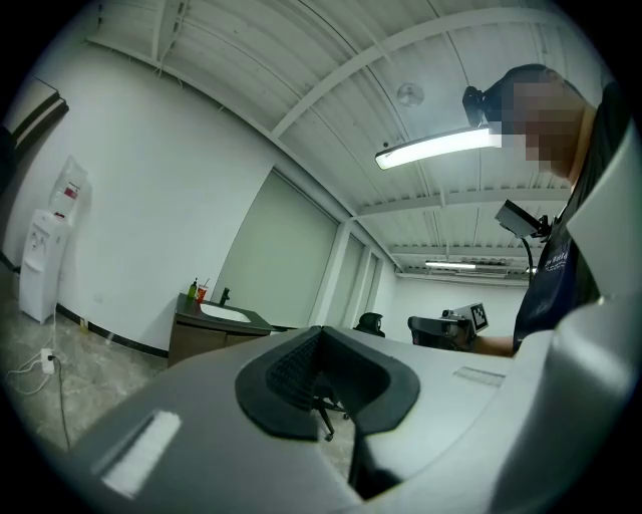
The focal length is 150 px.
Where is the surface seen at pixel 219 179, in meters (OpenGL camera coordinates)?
(-1.036, 0.776, -1.310)

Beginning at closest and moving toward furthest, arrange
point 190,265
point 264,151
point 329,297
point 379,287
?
point 190,265, point 264,151, point 329,297, point 379,287

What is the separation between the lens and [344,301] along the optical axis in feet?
10.099

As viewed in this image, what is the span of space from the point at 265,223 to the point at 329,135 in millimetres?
1328

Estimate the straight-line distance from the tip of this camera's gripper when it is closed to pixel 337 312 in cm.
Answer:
306.1

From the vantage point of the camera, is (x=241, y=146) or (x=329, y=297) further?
(x=329, y=297)

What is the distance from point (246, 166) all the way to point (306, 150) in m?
0.822

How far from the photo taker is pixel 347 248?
308.8 cm

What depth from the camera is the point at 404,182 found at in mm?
1809

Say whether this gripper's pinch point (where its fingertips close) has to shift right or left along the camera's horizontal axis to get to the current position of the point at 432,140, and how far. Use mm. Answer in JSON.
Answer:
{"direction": "right", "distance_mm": 916}

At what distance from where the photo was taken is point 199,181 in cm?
117.3

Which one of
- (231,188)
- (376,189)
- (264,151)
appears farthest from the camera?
(376,189)

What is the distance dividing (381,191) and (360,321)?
1873mm

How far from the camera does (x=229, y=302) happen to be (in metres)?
1.543

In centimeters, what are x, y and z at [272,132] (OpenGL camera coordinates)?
(-54.0, 140.3, -142.4)

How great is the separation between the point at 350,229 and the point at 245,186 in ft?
6.418

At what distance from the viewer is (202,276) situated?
1256 millimetres

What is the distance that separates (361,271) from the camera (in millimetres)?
3311

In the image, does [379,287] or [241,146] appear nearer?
[241,146]

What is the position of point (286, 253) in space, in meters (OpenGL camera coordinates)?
(-0.458, 0.011, -2.070)

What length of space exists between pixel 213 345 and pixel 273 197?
1.766m

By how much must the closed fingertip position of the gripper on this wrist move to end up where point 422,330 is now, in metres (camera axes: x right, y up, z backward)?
(0.230, -0.124, -0.180)

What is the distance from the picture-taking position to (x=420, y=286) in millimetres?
4046

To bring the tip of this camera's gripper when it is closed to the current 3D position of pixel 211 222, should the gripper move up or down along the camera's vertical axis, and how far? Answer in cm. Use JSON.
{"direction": "up", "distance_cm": 36.8}

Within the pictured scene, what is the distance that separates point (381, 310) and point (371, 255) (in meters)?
1.594

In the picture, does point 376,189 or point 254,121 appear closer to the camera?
point 254,121

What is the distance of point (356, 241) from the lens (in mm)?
3321
